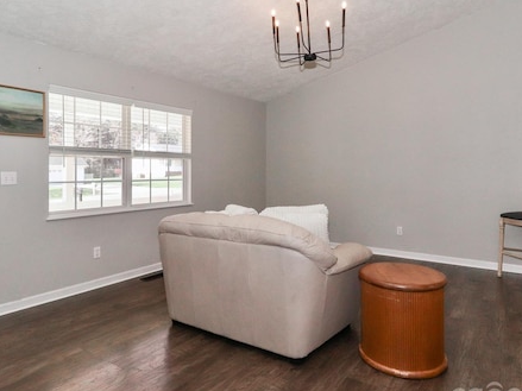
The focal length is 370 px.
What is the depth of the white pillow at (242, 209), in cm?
288.9
